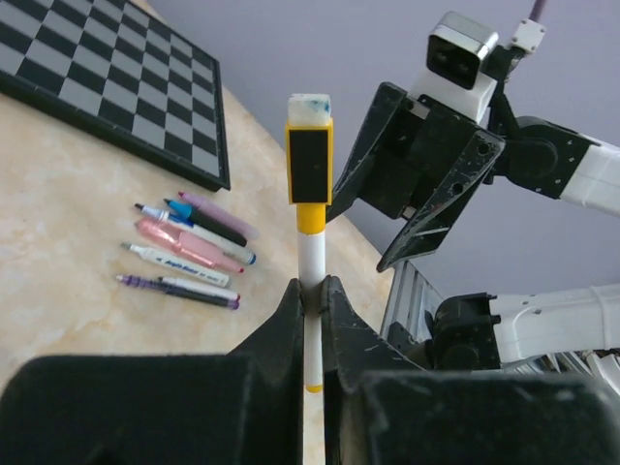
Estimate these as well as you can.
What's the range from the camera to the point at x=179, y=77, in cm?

57.8 centimetres

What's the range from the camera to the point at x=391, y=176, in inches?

13.7 inches

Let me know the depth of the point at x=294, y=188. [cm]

12.1 centimetres

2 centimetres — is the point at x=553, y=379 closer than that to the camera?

No

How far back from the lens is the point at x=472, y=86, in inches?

11.8 inches

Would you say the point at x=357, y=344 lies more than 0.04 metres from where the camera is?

Yes

